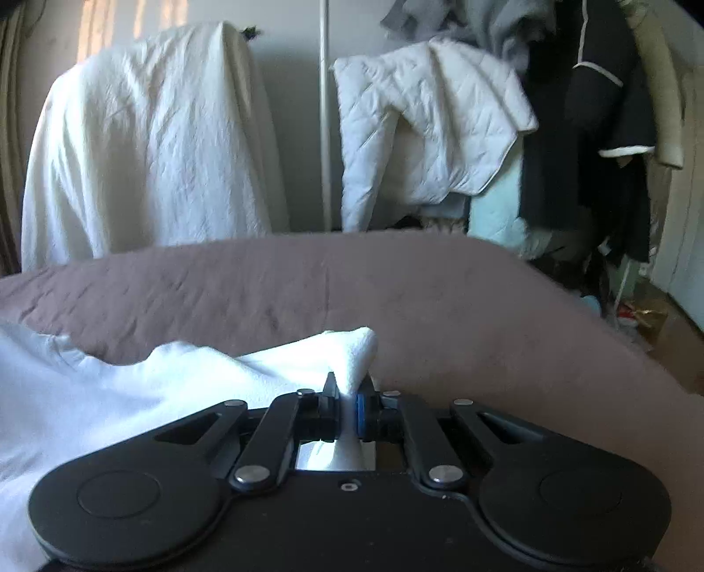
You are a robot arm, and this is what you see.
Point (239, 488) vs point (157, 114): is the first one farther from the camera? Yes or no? no
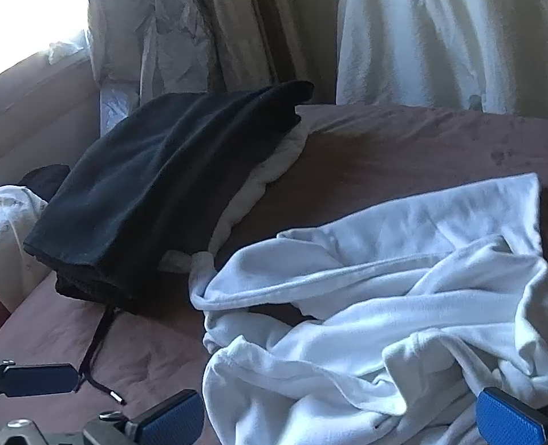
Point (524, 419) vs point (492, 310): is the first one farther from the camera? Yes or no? no
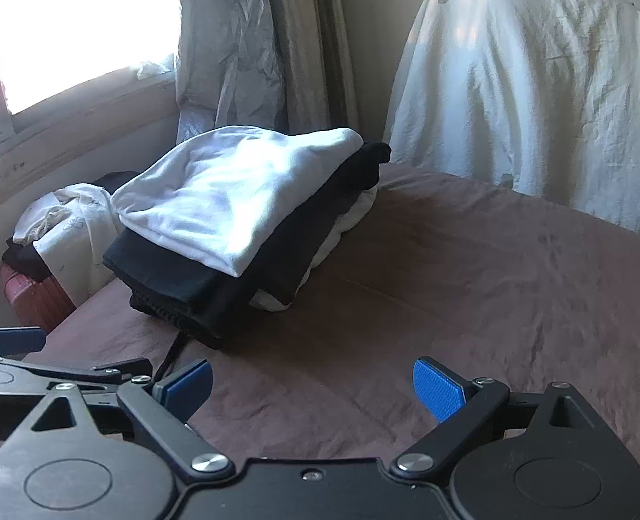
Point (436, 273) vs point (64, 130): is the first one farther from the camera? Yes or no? no
